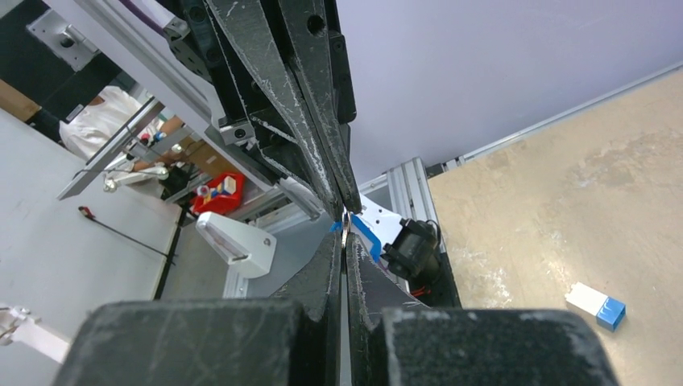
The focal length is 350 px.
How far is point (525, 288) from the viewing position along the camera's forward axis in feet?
1.78

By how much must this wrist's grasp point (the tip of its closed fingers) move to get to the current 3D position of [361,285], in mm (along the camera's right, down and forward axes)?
(5, -4, -59)

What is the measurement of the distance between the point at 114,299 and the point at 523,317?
282.4cm

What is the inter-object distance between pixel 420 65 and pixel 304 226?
0.48 metres

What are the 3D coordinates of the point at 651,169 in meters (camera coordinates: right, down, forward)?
(0.479, -0.045, 0.544)

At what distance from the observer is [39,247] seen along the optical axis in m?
2.04

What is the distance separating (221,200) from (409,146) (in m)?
0.69

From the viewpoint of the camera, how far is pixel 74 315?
204.6 cm

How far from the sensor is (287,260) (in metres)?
0.86

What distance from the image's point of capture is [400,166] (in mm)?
846

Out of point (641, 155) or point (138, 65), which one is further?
point (138, 65)

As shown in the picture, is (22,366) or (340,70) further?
(22,366)

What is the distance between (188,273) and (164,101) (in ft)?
7.20

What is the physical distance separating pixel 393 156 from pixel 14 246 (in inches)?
90.45

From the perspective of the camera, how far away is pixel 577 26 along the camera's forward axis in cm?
61.4

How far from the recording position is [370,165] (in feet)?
2.80

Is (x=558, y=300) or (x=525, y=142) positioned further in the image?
(x=525, y=142)

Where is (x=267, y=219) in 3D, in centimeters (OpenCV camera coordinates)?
(-23.2, 6.2, 101.3)

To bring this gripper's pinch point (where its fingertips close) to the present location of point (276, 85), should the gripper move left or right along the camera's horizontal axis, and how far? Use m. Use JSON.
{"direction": "left", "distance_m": 0.028}

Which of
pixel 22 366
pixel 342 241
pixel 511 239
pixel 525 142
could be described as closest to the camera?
pixel 342 241

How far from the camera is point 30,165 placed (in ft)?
7.17

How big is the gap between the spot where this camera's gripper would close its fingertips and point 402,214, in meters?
0.62

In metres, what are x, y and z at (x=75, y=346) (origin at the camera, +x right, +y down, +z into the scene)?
(-0.025, 0.014, 0.032)

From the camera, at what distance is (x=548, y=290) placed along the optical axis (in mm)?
523

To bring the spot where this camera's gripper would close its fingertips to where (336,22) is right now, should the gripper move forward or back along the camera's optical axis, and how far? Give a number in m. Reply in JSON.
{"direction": "forward", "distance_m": 0.037}

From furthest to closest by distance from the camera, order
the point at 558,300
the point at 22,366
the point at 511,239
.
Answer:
the point at 22,366
the point at 511,239
the point at 558,300

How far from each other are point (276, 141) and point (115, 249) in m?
2.79
